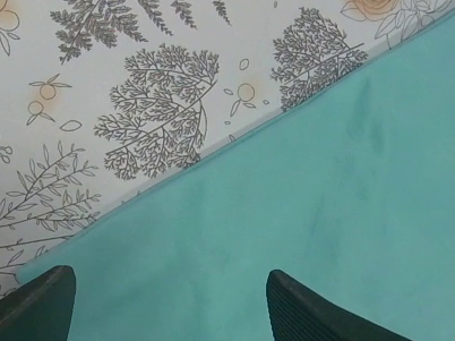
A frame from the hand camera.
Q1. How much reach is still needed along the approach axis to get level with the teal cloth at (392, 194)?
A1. It's 3.6 inches.

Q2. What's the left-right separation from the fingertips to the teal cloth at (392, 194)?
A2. It comes to 4.9 inches to the right.

